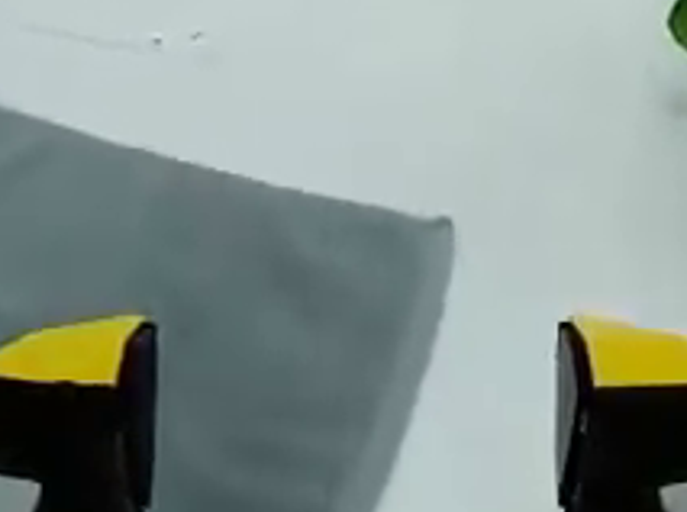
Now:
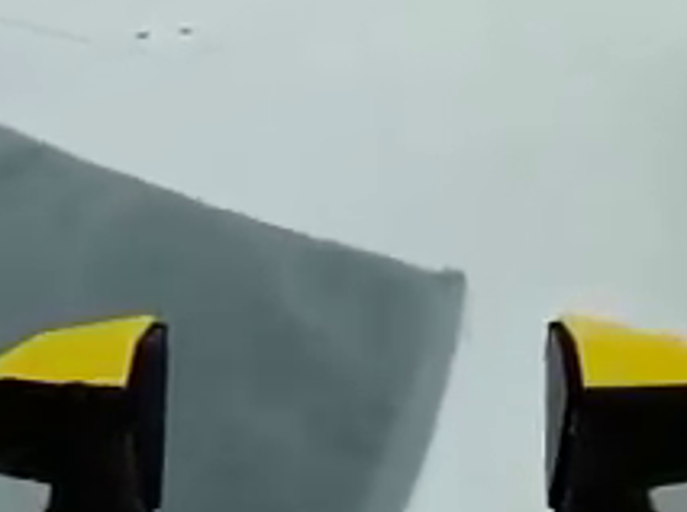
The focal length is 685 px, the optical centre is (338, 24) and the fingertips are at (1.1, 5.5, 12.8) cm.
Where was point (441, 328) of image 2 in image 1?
[435, 265]
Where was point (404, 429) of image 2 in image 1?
[405, 350]
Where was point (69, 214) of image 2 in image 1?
[100, 184]
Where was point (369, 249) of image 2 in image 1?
[366, 202]
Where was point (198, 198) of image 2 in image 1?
[211, 167]
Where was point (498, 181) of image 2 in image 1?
[479, 154]
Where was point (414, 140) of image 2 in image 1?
[404, 121]
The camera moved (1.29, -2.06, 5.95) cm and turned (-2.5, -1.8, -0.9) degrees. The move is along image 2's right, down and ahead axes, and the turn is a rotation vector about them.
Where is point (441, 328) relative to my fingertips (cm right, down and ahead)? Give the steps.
In image 1: (435, 265)
Lens distortion: too large to triangulate
Depth by eye ≈ 25.1 cm
Right of the camera ≈ 4.1 cm
Down from the camera ≈ 12.1 cm
From the fingertips = (right, down, depth) - fingertips = (4.1, 12.1, 25.1) - (1.1, 5.5, 12.8) = (3.0, 6.6, 12.3) cm
Would the fingertips close on that exact spot? no
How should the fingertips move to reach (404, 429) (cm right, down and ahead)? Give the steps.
In image 1: (405, 350)
Lens distortion: too large to triangulate
Depth by eye ≈ 20.7 cm
Right of the camera ≈ 2.3 cm
Down from the camera ≈ 14.1 cm
From the fingertips = (right, down, depth) - fingertips = (2.3, 14.1, 20.7) - (1.1, 5.5, 12.8) = (1.2, 8.6, 7.9) cm
Would the fingertips close on that exact spot? no
